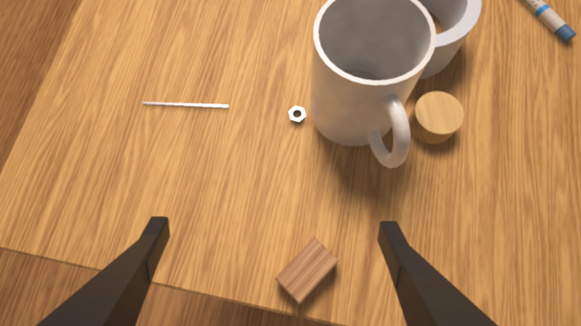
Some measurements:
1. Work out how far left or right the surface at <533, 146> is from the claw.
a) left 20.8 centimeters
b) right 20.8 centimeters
b) right 20.8 centimeters
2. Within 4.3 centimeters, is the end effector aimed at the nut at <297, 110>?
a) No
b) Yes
b) Yes
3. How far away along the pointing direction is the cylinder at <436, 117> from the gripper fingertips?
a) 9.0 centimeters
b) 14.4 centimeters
b) 14.4 centimeters
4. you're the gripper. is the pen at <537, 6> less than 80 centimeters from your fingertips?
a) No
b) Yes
b) Yes
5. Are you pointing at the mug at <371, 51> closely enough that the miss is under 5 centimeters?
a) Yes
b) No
b) No
